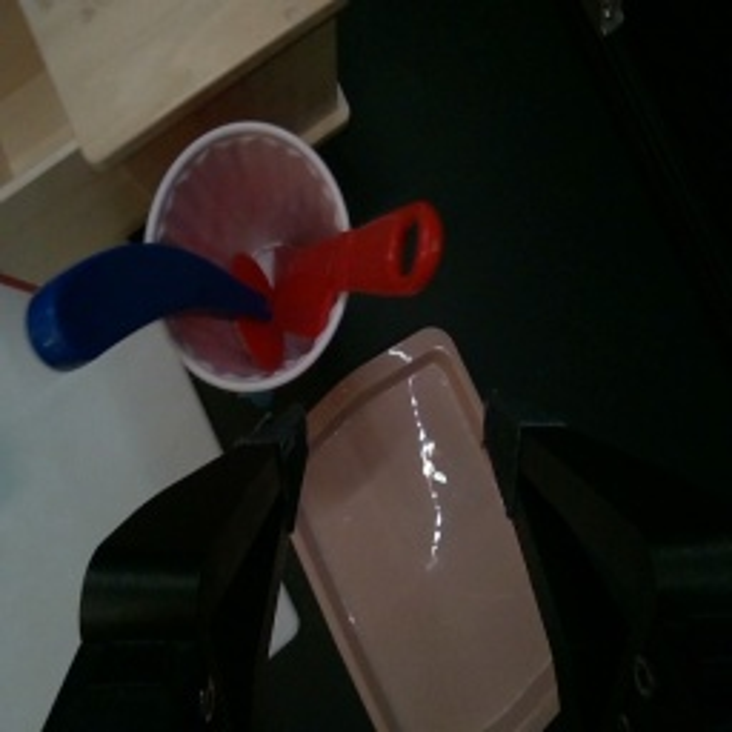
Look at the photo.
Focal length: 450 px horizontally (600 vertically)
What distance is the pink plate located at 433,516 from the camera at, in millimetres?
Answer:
Approximately 318 millimetres.
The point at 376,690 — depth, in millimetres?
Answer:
The point at 376,690 sits about 308 millimetres away.
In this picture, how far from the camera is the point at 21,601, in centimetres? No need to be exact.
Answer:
About 31 centimetres from the camera.
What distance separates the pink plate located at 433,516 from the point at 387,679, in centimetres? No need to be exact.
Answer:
I'd say 9 centimetres.
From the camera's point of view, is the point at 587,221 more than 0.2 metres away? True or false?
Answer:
true
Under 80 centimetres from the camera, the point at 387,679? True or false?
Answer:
true
